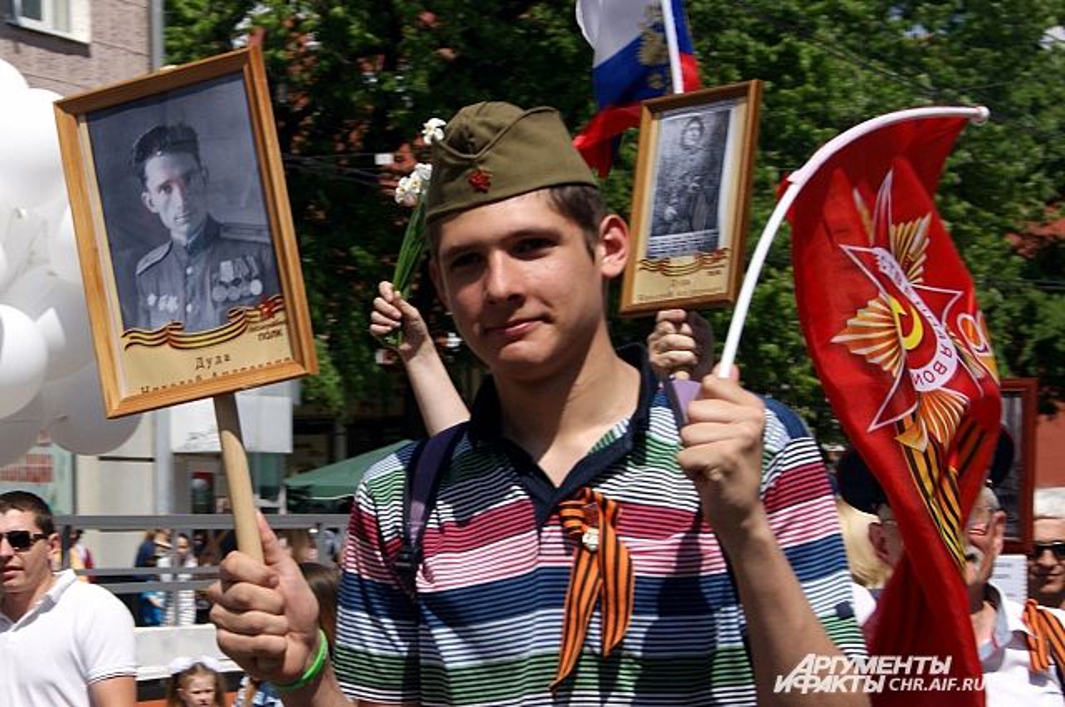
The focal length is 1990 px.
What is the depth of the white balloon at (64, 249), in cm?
631.8
